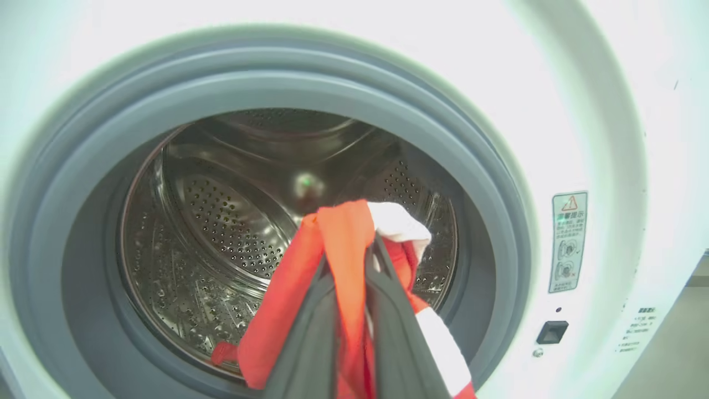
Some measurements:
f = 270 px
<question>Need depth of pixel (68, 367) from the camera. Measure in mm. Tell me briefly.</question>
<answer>Approximately 189 mm.</answer>
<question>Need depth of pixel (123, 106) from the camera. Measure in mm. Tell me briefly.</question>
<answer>130 mm or so.</answer>
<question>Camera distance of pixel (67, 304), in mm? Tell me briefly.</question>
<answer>Depth: 176 mm.</answer>
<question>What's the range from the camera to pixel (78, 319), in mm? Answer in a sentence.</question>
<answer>Pixel (78, 319) sits about 186 mm away.</answer>
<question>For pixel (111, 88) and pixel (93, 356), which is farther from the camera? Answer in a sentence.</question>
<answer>It would be pixel (93, 356).</answer>
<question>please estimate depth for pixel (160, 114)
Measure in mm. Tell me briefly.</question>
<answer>Close to 133 mm.</answer>
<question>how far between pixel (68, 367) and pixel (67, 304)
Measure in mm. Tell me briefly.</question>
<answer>Around 58 mm.</answer>
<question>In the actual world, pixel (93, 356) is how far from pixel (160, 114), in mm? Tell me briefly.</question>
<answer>Around 202 mm.</answer>
